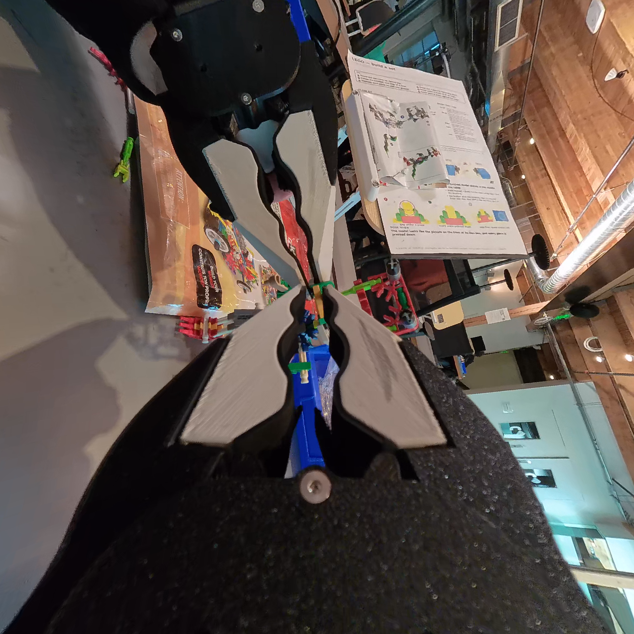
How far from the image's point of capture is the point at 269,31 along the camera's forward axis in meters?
0.14

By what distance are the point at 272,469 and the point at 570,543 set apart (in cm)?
752.3

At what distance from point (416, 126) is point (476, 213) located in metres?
0.20

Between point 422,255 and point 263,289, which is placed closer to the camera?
point 263,289

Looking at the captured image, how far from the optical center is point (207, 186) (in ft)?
0.49

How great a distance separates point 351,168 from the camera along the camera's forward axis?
2.12m

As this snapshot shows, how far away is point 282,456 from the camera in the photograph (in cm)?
32.8

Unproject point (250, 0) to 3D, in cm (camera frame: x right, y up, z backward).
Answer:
(-3.4, 15.9, -13.4)

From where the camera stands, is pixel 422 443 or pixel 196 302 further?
pixel 196 302

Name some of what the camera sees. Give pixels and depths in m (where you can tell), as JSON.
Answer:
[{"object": "red-and-green toy model", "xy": [387, 302]}, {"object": "grey counter", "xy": [51, 308], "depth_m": 0.181}]

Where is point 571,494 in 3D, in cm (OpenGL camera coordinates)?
(477.7, -332.6, -499.5)

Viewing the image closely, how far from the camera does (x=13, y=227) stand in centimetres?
17.4

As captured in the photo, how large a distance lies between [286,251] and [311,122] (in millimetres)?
71

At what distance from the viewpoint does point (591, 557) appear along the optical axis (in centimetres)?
449.5

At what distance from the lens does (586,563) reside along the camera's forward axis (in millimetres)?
4495

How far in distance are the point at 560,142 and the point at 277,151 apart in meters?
6.91

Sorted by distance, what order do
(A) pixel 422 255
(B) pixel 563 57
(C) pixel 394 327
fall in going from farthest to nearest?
(B) pixel 563 57 → (A) pixel 422 255 → (C) pixel 394 327

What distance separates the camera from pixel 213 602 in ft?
0.13
